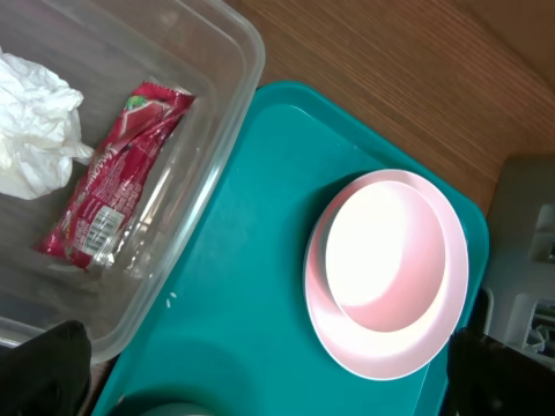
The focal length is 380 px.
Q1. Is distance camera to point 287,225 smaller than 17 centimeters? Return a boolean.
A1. False

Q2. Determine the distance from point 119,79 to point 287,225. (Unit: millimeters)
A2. 168 millimeters.

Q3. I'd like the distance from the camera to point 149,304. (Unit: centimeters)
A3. 17.3 centimeters.

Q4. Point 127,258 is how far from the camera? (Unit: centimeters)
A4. 25.7 centimeters.

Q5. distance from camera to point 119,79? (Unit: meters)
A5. 0.259 meters.

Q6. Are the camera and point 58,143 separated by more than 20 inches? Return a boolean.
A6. False

